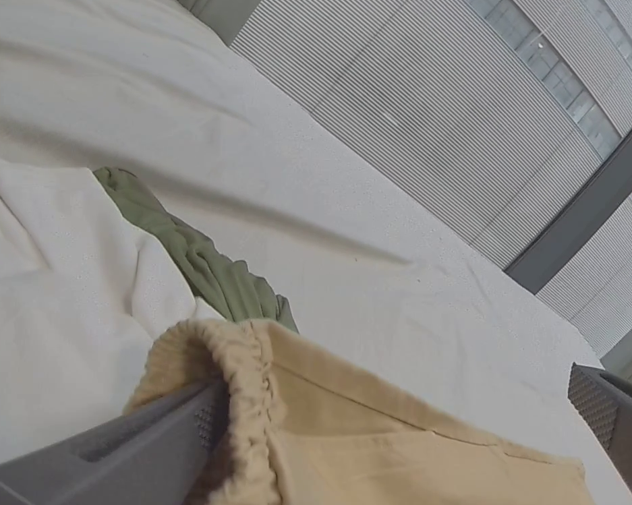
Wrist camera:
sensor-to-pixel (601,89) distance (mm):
917
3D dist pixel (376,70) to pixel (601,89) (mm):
868
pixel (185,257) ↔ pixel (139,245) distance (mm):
26
